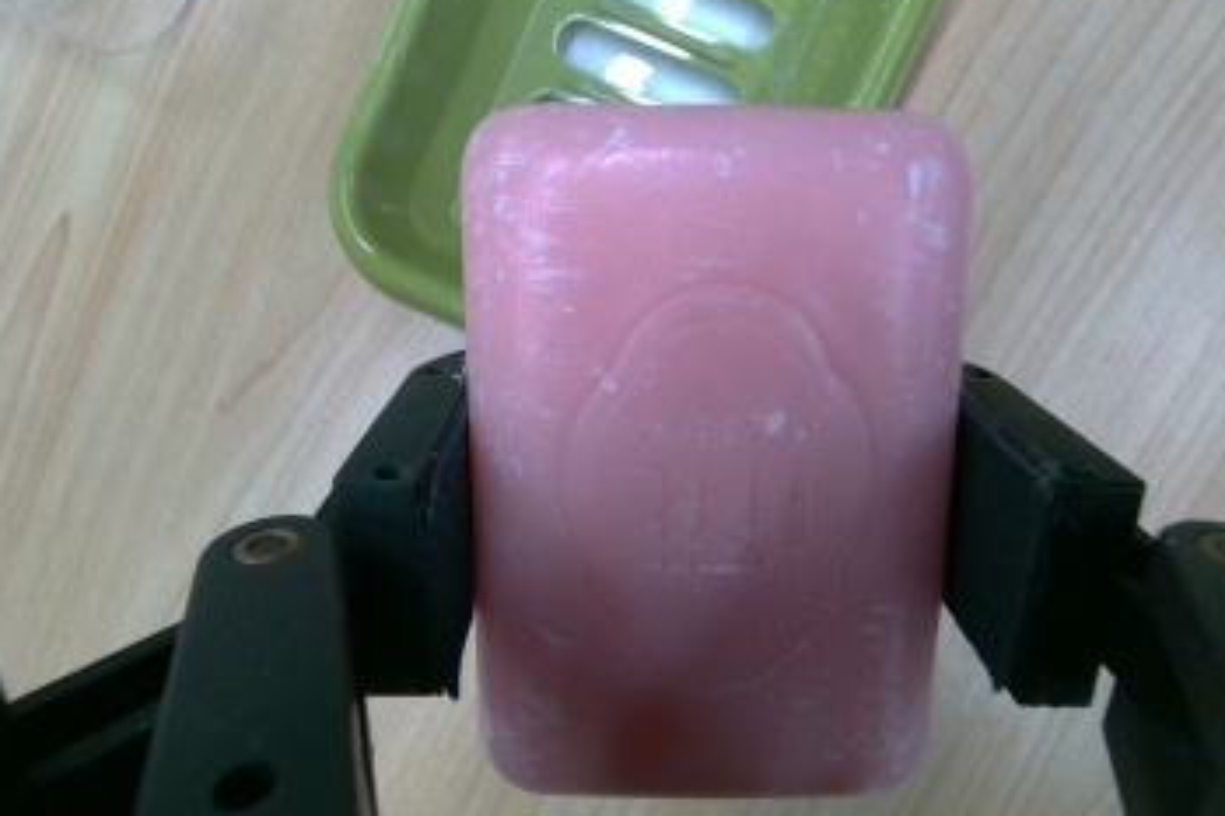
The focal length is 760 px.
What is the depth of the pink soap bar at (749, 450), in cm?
7.7
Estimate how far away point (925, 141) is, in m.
0.070
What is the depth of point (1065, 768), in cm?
18.4
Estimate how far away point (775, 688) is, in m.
0.077
